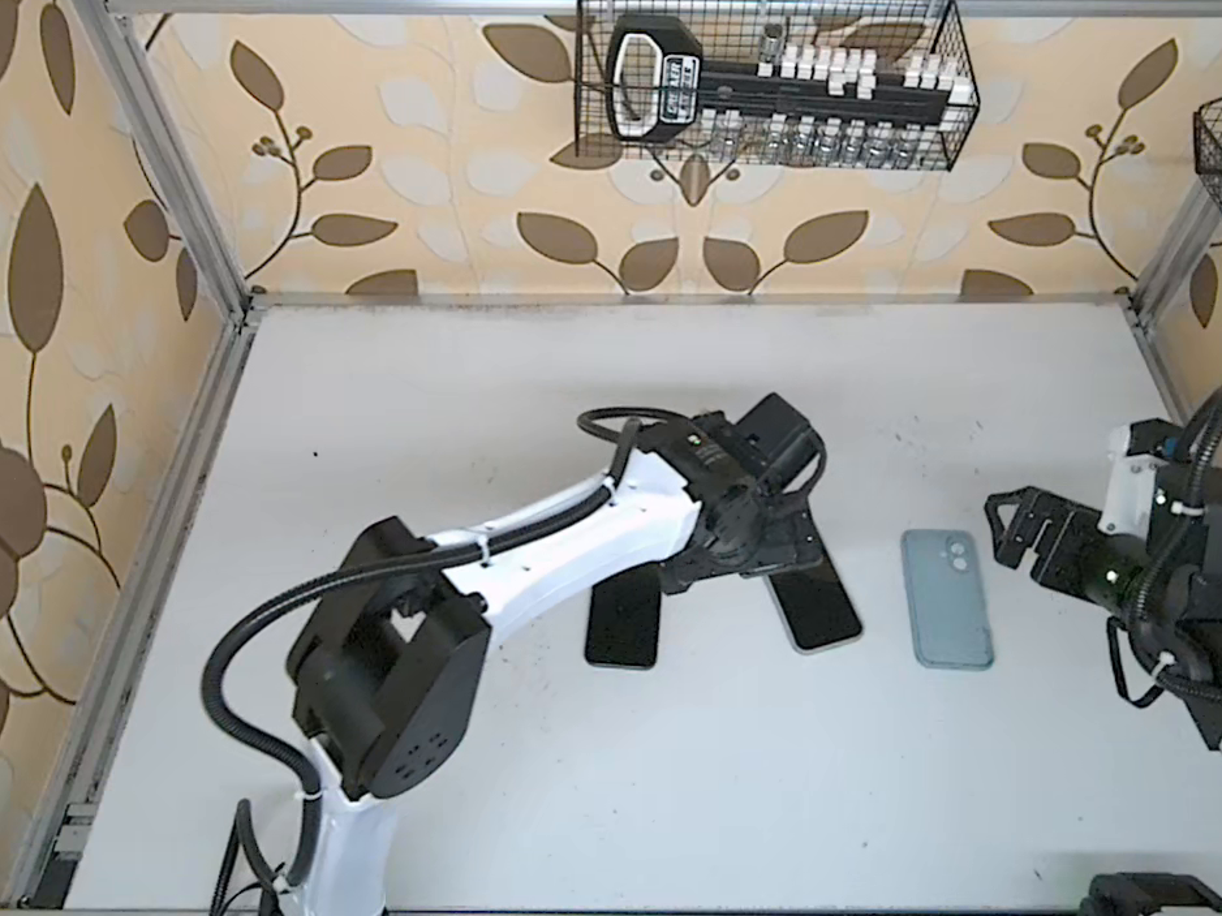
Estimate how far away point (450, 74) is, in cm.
101.8
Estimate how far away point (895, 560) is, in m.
0.991
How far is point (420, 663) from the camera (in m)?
0.485
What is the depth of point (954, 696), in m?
0.918
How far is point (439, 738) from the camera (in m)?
0.515
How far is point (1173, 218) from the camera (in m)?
1.157
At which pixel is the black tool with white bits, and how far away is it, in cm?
(659, 81), 84.8 cm
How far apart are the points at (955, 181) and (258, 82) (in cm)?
79.5
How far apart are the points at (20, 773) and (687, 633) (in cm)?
61.8
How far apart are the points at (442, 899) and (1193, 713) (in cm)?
60.3
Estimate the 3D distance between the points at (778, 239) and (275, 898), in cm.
87.6
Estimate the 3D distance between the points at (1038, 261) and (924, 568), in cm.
46.5
